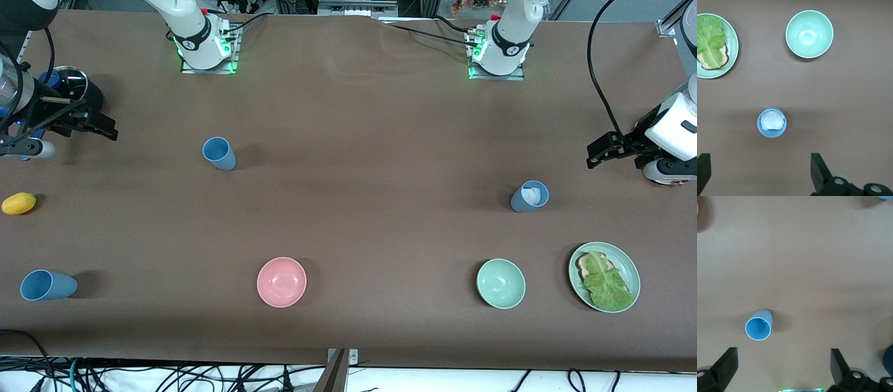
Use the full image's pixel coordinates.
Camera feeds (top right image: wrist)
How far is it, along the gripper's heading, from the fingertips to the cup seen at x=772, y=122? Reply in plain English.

32.8 cm.

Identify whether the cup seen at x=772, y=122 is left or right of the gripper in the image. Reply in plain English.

The answer is right.

